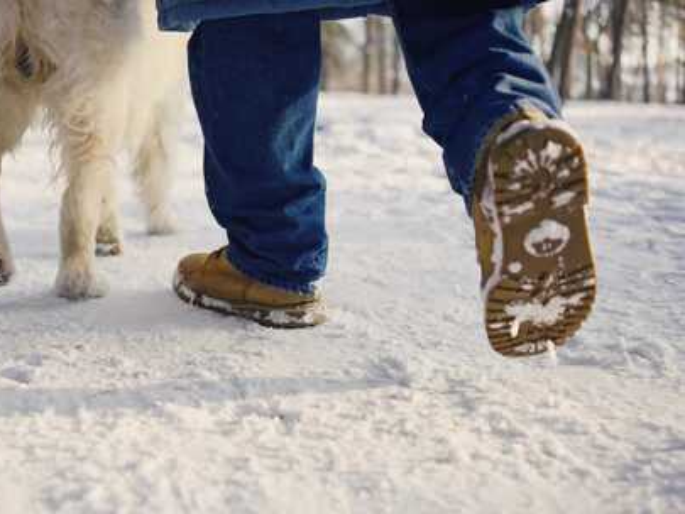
The camera's distance to the surface at (493,117) comes out to 148 centimeters.
The camera's distance to the brown leather boot at (533,237) comes out to 143 centimeters.
The camera's distance to the blue jeans at (284,115) comes out to 177 centimeters.
The camera's distance to the surface at (481,83) comes out to 152 centimeters.
The camera's distance to the surface at (286,213) comes out to 180 centimeters.
The camera's distance to the surface at (234,100) comes out to 176 centimeters.
